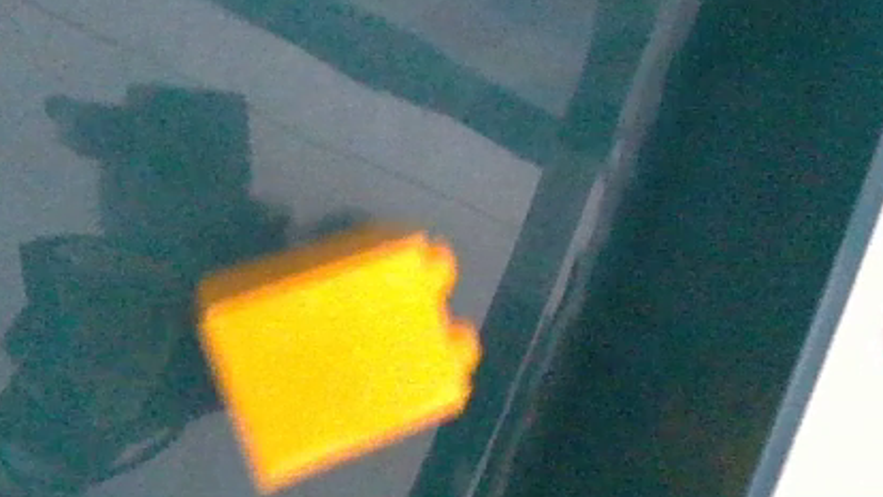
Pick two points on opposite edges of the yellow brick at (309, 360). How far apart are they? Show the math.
Actual size ~ 4.1 cm
Edges: (218, 391), (451, 314)
Apparent size = sqrt((451 - 218)**2 + (391 - 314)**2) = 245 px
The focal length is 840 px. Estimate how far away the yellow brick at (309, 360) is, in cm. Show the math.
Distance from the camera = focal length * actual size / apparent size = 840 * 4.1 / 245 = 14.1 cm
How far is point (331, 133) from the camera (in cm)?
16.8
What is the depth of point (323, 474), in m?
0.177
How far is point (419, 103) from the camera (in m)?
0.174
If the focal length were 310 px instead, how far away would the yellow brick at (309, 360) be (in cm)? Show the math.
Distance from the camera = focal length * actual size / apparent size = 310 * 4.1 / 245 = 5.2 cm
